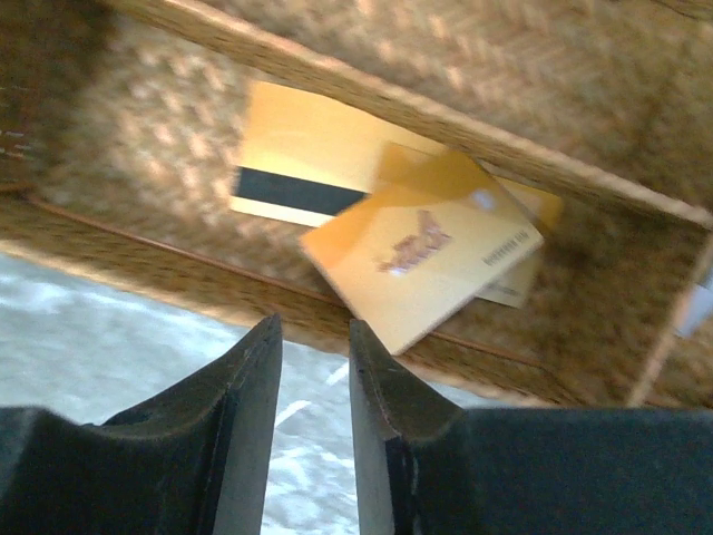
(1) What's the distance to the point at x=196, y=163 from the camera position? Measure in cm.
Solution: It's about 19.8 centimeters away.
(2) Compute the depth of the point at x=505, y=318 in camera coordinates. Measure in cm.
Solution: Close to 23.1 centimeters.
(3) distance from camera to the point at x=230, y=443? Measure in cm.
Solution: Approximately 7.6 centimeters.
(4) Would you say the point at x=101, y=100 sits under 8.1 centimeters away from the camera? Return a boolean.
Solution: False
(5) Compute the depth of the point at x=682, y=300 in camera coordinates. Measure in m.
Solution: 0.173 meters or so.
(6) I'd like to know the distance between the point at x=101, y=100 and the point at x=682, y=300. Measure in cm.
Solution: Somewhere around 23.0 centimeters.
